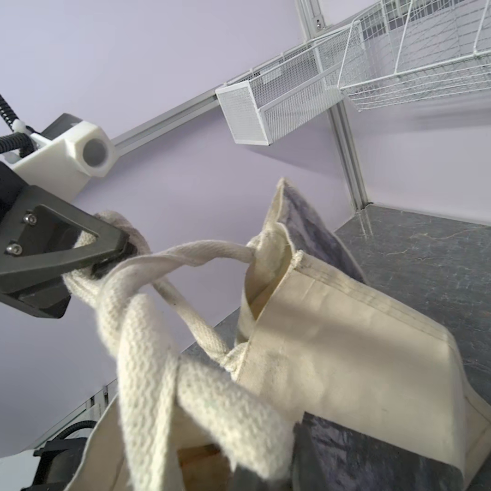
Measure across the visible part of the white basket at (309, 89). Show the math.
Real span ~ 23.3 cm
Edge pixels: (228, 124), (340, 64)
Span in pixels = sqrt((340 - 228)**2 + (124 - 64)**2) = 127 px
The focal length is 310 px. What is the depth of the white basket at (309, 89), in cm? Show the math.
Distance from the camera = focal length * real span / span in pixels = 310 * 23.3 / 127 = 56.9 cm
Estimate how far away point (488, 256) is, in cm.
53.2
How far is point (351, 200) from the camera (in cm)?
88.6
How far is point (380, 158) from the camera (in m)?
0.76
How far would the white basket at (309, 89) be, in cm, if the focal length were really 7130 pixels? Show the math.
Distance from the camera = focal length * real span / span in pixels = 7130 * 23.3 / 127 = 1308.1 cm
